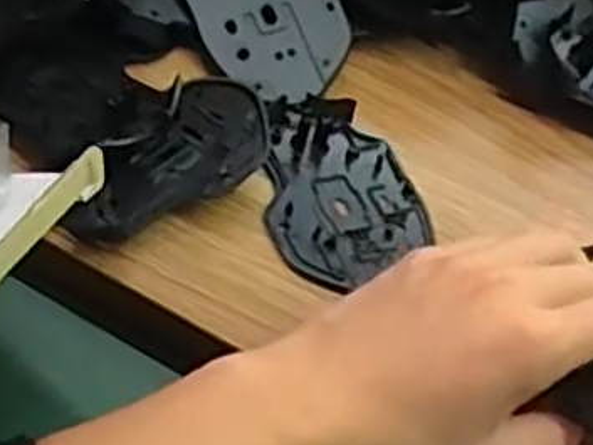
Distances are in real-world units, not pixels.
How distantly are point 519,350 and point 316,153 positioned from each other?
7.12 inches

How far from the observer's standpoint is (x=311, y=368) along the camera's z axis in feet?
1.162

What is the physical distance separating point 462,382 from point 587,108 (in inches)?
8.95

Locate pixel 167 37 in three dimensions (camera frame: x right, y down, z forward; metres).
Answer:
(-0.068, -0.097, 0.523)

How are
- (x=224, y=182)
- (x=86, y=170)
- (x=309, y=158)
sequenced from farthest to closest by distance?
(x=309, y=158)
(x=224, y=182)
(x=86, y=170)

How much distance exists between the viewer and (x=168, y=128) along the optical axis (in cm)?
46.5

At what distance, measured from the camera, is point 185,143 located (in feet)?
1.523

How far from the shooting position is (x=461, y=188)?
50.7cm

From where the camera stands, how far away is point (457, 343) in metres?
0.352

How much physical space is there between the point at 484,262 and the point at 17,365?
0.197 m

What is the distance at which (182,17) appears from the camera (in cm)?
53.1

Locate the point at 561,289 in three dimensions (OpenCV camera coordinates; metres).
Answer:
(0.093, 0.024, 0.369)

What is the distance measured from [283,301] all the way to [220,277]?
2.8 cm

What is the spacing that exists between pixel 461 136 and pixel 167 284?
0.636 ft

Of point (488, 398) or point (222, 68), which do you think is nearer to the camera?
point (488, 398)

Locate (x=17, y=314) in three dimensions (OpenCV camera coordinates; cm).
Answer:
(-11.4, 3.8, 40.2)

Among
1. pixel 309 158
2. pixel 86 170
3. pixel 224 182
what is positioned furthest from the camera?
pixel 309 158

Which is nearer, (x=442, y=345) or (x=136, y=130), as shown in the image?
(x=442, y=345)

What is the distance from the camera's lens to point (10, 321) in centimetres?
40.1

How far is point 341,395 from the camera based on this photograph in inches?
13.75

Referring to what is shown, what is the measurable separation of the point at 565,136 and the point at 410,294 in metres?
0.217

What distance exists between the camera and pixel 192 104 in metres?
0.479

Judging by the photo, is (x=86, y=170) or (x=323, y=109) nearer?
(x=86, y=170)
